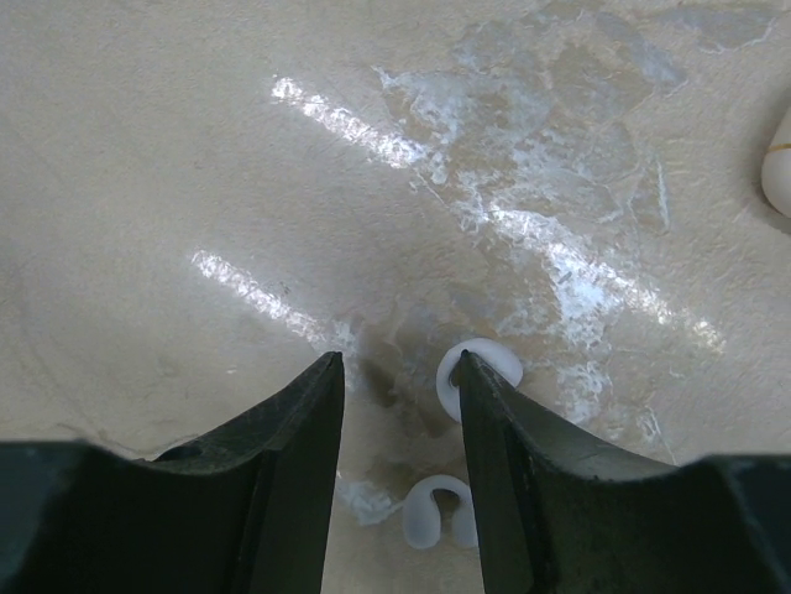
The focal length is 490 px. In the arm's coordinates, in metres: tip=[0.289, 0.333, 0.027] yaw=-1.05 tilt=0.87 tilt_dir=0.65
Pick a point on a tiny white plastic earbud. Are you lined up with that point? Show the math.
Tiny white plastic earbud: pixel (507, 364)
Spot straight below the gripper: (407, 357)
Error right in the image ~ 0.033 m
Error up in the image ~ -0.002 m
Image right, in the arm's axes = (cos(yaw), sin(yaw)) = (cos(-1.05), sin(-1.05)) = (0.498, -0.867)
Image up, in the arm's axes = (-sin(yaw), cos(yaw)) = (0.867, 0.498)
Move = error right * image right + error up * image up = 0.033 * (0.498, -0.867) + (-0.002) * (0.867, 0.498) = (0.015, -0.030) m
Target = tip + move = (0.289, 0.333) + (0.015, -0.030) = (0.304, 0.303) m
Distance to move = sqrt(0.015**2 + (-0.030)**2) = 0.034 m
Lined up (within 0.02 m)? 0.034 >= 0.02, so no
